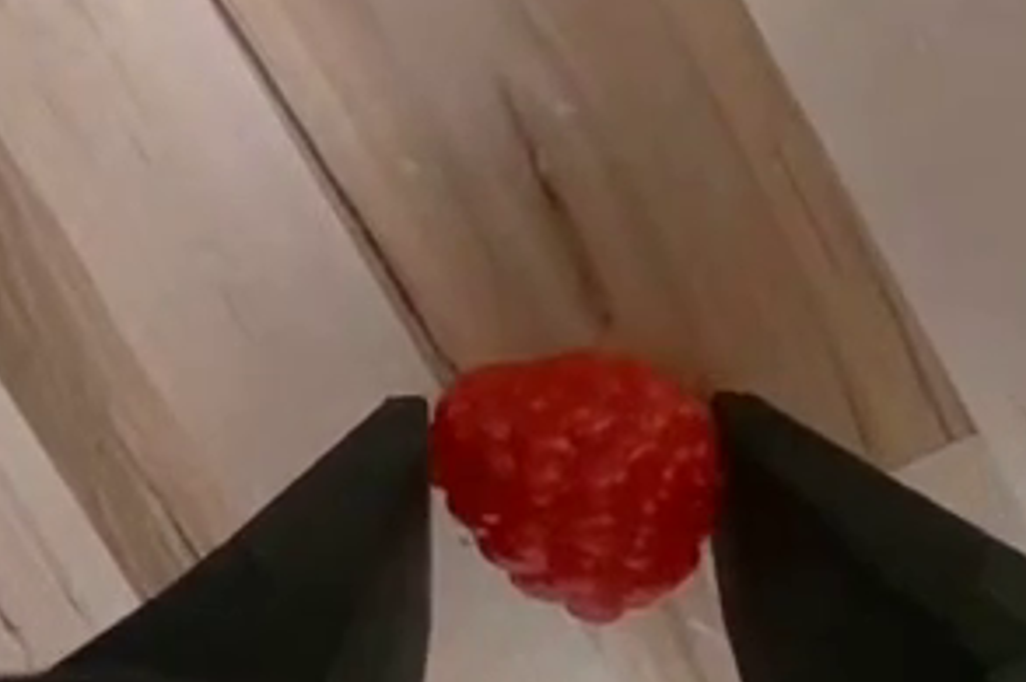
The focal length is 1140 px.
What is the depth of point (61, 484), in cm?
12.2
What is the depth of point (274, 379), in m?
0.11
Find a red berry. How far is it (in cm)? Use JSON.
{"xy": [576, 445], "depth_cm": 9.6}
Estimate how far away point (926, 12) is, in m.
0.09
